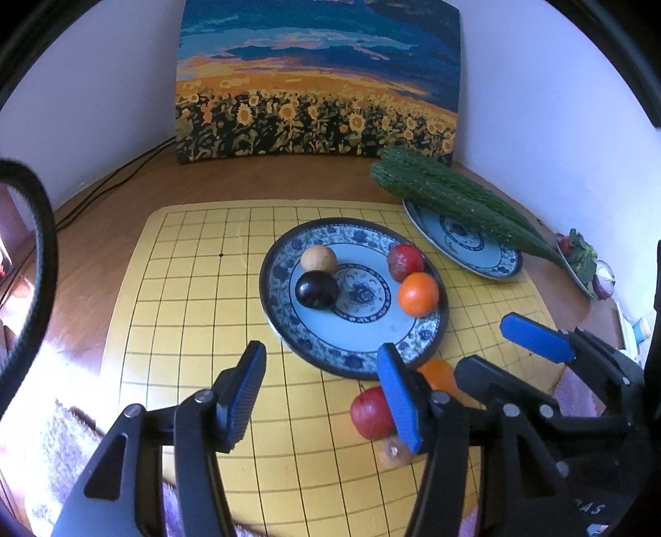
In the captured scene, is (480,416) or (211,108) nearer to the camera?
(480,416)

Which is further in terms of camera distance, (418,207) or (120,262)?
(418,207)

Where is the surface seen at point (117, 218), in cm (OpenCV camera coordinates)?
(-23.9, -7.6, 22.3)

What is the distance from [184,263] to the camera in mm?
193

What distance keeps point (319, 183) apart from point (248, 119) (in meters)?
0.146

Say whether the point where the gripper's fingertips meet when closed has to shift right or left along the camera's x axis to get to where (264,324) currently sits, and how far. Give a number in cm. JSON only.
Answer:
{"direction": "left", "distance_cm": 3.8}

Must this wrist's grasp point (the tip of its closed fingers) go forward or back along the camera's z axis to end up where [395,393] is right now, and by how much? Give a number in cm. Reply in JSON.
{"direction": "back", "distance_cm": 4.3}

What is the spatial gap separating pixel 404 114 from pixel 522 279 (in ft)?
1.046

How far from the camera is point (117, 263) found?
0.611 ft

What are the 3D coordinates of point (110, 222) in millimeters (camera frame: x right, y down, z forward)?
(-247, -71, 218)

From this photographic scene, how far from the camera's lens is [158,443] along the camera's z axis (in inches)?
2.34

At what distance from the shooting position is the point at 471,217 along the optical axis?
0.774 ft

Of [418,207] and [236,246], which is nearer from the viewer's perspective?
[236,246]

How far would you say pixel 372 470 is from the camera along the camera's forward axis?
4.69 inches

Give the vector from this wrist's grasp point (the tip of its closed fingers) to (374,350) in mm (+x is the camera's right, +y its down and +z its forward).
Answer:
(38, 12, 35)

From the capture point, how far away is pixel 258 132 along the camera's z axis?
0.310 metres

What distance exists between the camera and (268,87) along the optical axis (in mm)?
274

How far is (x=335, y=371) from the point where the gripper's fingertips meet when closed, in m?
0.024

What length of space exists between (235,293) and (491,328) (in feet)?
0.747

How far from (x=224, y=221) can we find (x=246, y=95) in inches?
8.13

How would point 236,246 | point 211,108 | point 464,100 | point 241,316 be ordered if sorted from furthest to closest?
point 464,100 > point 211,108 > point 236,246 > point 241,316

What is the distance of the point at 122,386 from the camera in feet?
0.402

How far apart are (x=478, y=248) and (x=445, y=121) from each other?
0.286 meters

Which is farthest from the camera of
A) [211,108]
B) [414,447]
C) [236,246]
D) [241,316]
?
[211,108]

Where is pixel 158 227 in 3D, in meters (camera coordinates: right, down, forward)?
(-0.163, -0.056, 0.215)

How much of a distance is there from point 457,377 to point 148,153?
478 millimetres

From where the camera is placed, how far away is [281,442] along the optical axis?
0.411ft
